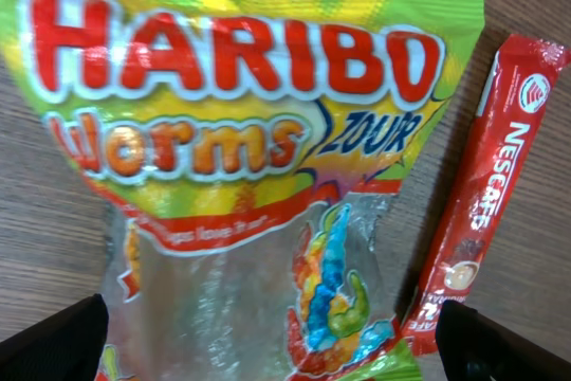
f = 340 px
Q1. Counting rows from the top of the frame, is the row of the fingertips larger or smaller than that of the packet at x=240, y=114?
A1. The row number is larger for the fingertips.

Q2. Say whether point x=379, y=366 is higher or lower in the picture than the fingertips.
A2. In the picture, point x=379, y=366 appears lower than the fingertips.

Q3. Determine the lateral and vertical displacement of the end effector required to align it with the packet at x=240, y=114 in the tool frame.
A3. Go 0.7 cm left and 5.3 cm up.

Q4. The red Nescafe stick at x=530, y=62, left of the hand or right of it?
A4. Going by the photo, right.

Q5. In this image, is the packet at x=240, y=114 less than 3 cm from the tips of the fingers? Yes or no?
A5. No.

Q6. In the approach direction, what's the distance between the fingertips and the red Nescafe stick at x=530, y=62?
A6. 7.2 cm more.

